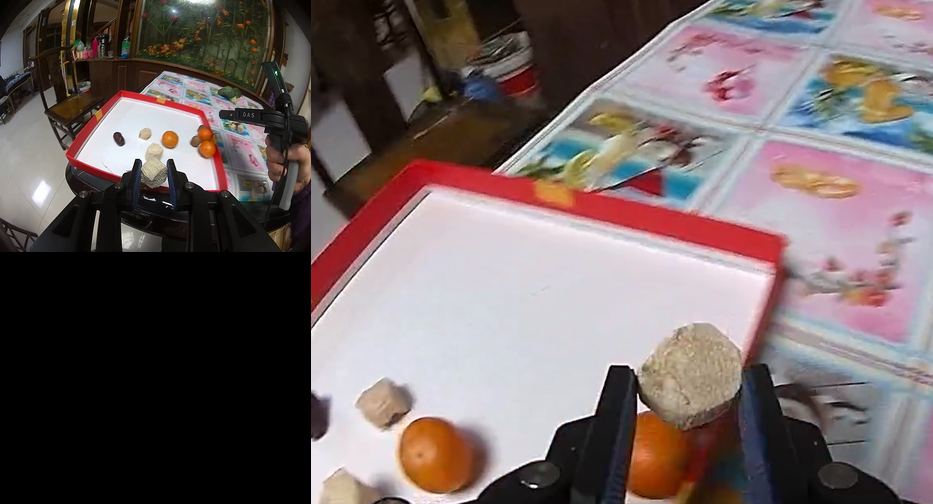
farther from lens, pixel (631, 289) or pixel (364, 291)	Pixel (364, 291)
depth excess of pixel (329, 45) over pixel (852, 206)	64.5 cm
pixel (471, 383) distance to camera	22.6 cm
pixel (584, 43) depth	151.8 cm
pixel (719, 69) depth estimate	39.4 cm
